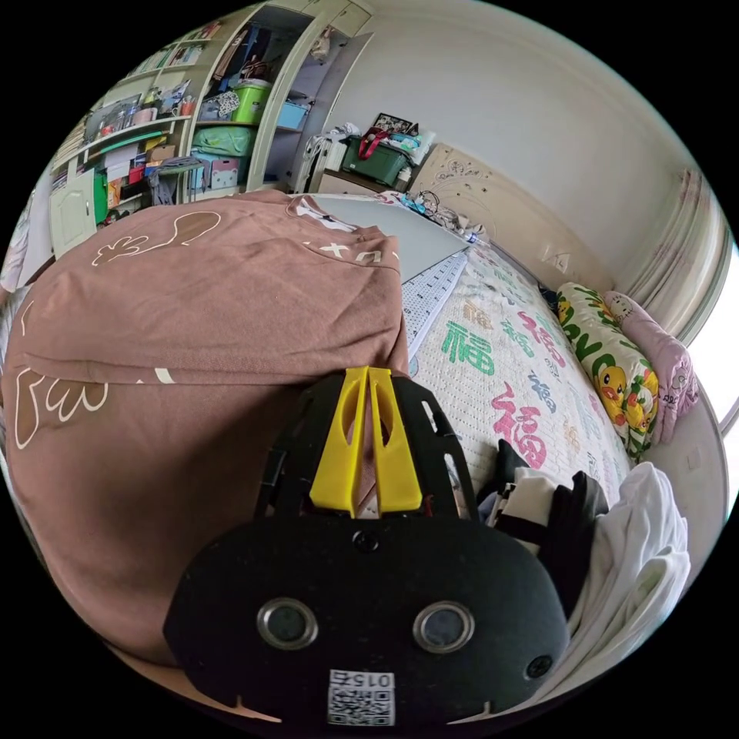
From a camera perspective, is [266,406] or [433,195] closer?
[266,406]

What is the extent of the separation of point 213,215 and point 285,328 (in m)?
0.344

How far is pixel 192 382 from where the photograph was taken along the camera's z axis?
117 mm

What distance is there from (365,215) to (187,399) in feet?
2.286

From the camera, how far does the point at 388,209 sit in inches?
31.29

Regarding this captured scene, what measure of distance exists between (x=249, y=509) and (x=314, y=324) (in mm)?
153

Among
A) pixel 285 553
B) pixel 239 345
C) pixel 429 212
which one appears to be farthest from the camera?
pixel 429 212

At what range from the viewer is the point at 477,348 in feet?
1.051

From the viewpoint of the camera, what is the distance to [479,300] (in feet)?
1.523

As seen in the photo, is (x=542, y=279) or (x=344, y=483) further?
(x=542, y=279)

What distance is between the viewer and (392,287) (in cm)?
25.0

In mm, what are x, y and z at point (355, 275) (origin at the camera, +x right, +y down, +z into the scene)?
(-18, -122, 256)

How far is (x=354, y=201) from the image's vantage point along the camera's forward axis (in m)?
0.700

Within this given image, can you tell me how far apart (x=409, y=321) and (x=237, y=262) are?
0.225m

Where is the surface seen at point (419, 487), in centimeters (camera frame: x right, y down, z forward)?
(1.6, 3.6, 6.2)

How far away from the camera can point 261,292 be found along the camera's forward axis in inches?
7.45

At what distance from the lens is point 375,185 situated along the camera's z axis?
1278 mm

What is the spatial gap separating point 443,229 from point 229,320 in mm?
1255

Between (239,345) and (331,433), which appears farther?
(239,345)

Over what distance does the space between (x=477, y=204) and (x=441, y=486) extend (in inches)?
81.80

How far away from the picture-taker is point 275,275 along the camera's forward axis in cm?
21.3

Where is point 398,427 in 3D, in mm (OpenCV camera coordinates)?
(11, 21, 83)

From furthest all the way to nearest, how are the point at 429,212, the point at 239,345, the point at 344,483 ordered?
the point at 429,212 → the point at 239,345 → the point at 344,483
